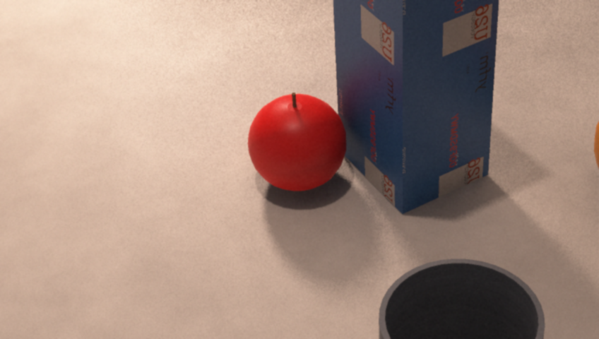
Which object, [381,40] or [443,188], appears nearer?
[381,40]

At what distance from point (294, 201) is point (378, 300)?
101mm

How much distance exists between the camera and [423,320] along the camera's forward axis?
2.097 feet

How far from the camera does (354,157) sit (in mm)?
799

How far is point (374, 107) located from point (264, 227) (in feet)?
0.34

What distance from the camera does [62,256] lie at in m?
0.76

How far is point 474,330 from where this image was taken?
0.65 m

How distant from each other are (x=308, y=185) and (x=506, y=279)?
19.2 centimetres

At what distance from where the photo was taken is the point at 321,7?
0.95 metres

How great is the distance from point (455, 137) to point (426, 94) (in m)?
0.05

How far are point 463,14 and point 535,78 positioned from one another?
18.9 cm

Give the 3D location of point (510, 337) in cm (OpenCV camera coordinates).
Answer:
(10.9, 8.7, 63.2)

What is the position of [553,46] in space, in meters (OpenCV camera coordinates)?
(0.185, -0.089, 0.893)

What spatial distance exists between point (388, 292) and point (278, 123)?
18.6 centimetres

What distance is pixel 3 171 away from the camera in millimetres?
821

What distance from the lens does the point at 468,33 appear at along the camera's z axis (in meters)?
0.70

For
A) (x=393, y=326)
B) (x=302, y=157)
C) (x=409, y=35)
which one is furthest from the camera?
(x=302, y=157)

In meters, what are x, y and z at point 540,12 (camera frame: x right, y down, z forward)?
(0.182, -0.119, 0.928)

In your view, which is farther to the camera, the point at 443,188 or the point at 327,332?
the point at 443,188

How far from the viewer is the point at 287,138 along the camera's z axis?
75.1 centimetres

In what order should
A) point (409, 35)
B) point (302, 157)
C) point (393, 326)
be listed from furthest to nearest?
1. point (302, 157)
2. point (409, 35)
3. point (393, 326)

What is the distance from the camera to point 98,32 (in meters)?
0.94
